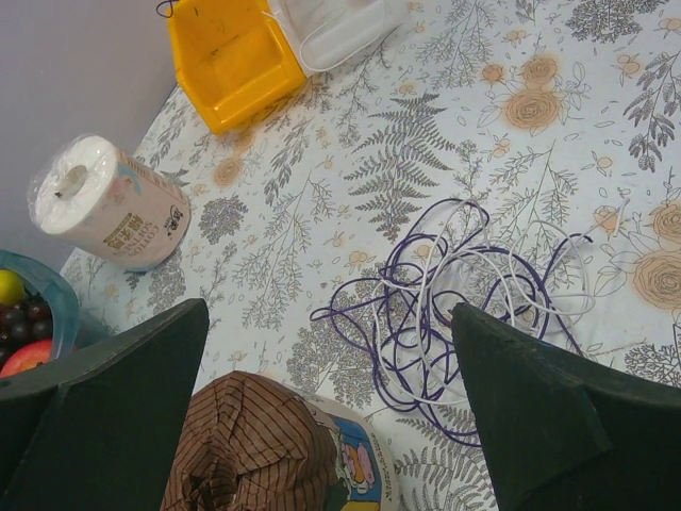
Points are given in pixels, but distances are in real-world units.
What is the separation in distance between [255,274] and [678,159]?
1.147 feet

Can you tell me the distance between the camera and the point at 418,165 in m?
0.377

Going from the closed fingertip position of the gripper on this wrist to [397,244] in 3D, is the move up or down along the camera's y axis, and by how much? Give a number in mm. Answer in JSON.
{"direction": "up", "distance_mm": 31}

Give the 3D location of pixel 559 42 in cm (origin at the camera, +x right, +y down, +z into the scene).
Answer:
(20.1, -19.3, 36.6)

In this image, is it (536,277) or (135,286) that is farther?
(135,286)

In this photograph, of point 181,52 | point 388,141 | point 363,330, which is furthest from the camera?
point 181,52

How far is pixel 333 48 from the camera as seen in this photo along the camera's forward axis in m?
0.429

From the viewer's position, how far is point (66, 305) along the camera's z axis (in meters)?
0.378

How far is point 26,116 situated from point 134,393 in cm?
53.4

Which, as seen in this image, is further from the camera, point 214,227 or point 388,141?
point 214,227

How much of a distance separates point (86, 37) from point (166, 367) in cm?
55.7

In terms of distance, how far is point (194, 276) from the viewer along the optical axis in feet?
1.432

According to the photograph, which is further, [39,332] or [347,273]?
[39,332]

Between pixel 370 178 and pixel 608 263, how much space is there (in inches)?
8.03

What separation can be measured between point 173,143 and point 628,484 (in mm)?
566

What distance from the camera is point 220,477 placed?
0.218 m

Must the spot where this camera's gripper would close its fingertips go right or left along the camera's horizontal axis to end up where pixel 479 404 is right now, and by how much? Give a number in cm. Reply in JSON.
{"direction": "right", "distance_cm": 4.4}

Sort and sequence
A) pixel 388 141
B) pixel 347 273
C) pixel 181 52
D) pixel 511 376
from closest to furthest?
pixel 511 376, pixel 347 273, pixel 388 141, pixel 181 52

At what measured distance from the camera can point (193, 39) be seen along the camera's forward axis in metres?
0.524

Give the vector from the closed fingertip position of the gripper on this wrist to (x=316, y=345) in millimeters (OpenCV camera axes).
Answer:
(-12, 54, 202)

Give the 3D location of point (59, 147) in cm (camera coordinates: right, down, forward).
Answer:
(-34.2, -14.0, 51.7)

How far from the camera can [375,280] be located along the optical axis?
0.353m

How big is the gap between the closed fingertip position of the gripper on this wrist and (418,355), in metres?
0.187

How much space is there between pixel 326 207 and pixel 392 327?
0.136 meters

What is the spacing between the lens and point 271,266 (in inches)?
15.78

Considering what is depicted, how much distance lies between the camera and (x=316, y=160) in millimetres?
428

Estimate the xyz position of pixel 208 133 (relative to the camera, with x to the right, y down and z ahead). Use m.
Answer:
(-0.154, -0.156, 0.515)
